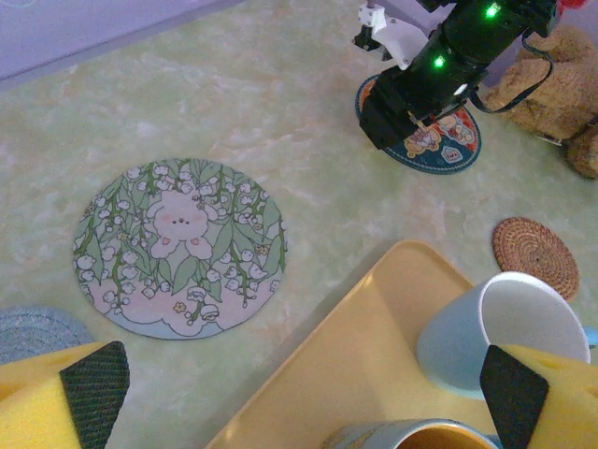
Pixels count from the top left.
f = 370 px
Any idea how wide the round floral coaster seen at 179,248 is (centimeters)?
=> 17.9
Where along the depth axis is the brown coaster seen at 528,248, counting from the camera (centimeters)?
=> 41.9
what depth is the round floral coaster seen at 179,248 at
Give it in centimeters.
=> 32.2
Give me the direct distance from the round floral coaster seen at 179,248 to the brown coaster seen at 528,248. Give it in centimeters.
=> 38.1
